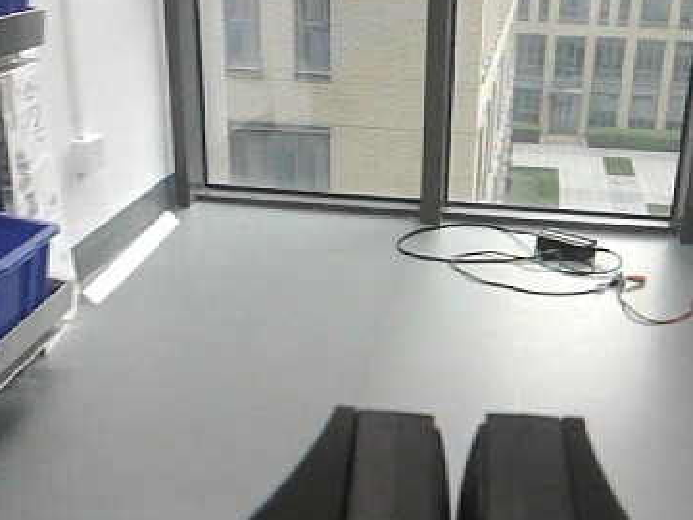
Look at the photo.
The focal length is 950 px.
Could you estimate how far the spot at pixel (58, 367) is from the camera? Use a full sentence. The spot at pixel (58, 367) is at a depth of 2.15 meters.
Could you estimate how far the spot at pixel (607, 135) is from the camera? Use a full sentence. The spot at pixel (607, 135) is at a depth of 2.96 meters.
Could you estimate how far the spot at pixel (223, 463) is from the camera? Use a full sentence. The spot at pixel (223, 463) is at a depth of 1.78 meters.
Could you estimate how far the spot at pixel (215, 440) is from the camera? Use a full sentence. The spot at pixel (215, 440) is at a depth of 1.86 meters.
Could you estimate how far the spot at pixel (47, 123) is from the camera? Use a full sentence. The spot at pixel (47, 123) is at a depth of 2.35 meters.
Could you estimate how far the spot at pixel (6, 106) is from the camera? Use a full sentence. The spot at pixel (6, 106) is at a depth of 2.01 meters.
How far from the camera would you say the spot at pixel (557, 446) is? Use a full sentence. The estimated depth of the spot at pixel (557, 446) from the camera is 0.11 meters.
